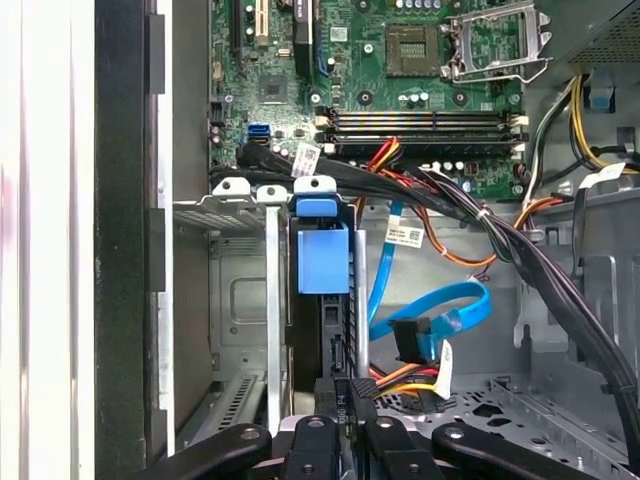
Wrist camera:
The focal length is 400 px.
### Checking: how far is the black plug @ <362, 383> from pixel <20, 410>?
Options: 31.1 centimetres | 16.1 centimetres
31.1 centimetres

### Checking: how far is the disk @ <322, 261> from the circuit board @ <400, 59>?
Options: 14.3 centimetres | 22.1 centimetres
22.1 centimetres

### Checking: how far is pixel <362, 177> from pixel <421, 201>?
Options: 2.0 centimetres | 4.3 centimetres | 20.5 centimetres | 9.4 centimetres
4.3 centimetres

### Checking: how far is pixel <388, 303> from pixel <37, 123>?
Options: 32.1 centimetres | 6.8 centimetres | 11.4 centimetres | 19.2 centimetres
32.1 centimetres

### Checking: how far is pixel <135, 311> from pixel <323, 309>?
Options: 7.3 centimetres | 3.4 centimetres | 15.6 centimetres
7.3 centimetres

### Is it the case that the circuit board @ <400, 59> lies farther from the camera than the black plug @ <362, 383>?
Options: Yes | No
Yes

